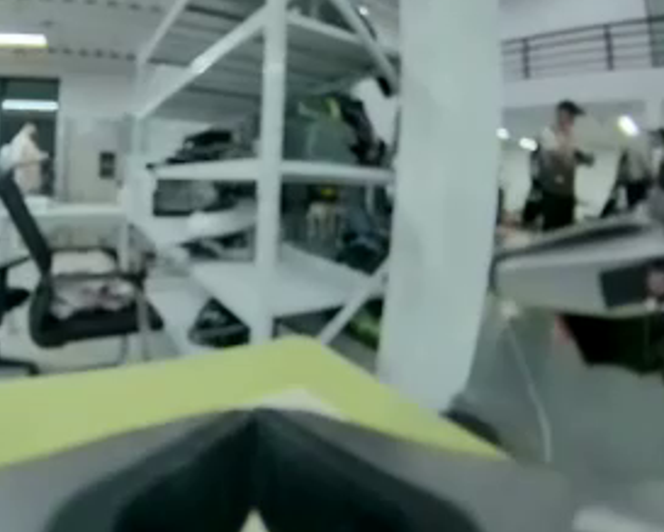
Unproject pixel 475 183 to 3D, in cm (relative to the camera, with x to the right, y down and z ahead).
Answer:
(43.6, -24.0, 108.2)

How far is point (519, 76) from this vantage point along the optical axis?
587.9 cm

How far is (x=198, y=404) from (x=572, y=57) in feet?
23.618

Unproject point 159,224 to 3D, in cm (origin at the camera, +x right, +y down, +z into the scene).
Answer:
(-117.0, -27.4, 228.5)

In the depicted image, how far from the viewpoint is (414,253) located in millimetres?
1117

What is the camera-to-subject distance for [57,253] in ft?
4.308

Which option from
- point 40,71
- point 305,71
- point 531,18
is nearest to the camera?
point 305,71

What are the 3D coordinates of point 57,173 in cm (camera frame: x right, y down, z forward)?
(-360.9, -120.2, 385.6)

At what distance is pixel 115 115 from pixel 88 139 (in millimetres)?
510

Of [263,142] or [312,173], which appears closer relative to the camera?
[263,142]

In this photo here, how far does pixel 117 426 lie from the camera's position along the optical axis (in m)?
0.401

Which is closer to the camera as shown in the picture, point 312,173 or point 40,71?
point 312,173

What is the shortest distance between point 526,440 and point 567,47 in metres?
6.672

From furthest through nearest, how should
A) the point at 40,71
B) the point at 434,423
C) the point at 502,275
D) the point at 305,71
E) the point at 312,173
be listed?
the point at 40,71, the point at 305,71, the point at 312,173, the point at 434,423, the point at 502,275

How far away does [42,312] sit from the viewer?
0.989 m

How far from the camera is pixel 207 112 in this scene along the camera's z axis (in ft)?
6.868

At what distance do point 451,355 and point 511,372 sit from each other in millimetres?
466

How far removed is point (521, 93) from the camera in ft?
19.384

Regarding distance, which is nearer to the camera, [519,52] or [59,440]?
[59,440]

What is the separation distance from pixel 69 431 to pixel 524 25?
7.795m

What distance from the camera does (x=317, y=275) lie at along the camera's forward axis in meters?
1.446

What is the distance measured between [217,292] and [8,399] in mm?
826

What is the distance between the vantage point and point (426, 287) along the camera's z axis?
1102mm
